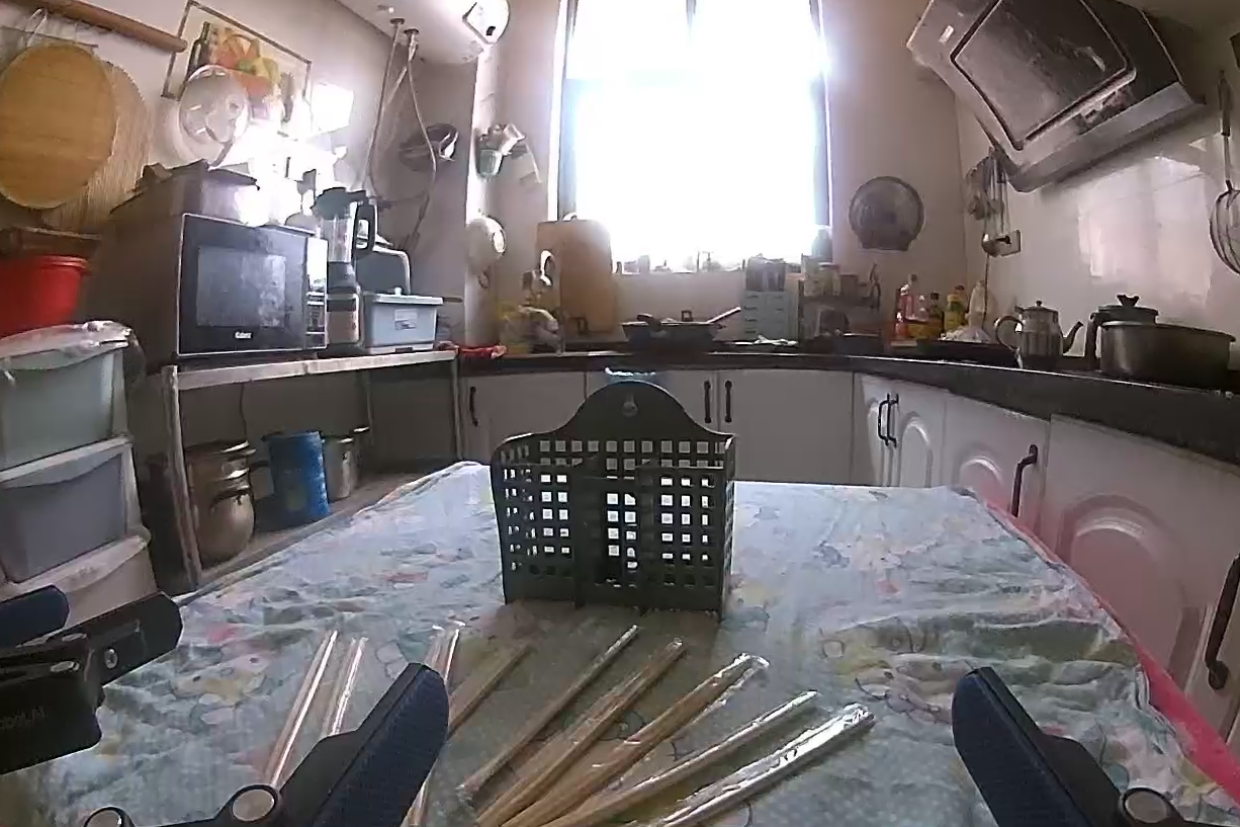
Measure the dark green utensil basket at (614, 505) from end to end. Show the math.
Real size: about 17.3 cm
Opposite edges: (606, 602), (618, 383)
Size in the image = sqrt((618 - 606)^2 + (602 - 383)^2) = 219 px
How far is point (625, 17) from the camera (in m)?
2.158
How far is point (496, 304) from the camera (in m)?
2.288
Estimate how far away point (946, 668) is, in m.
0.342
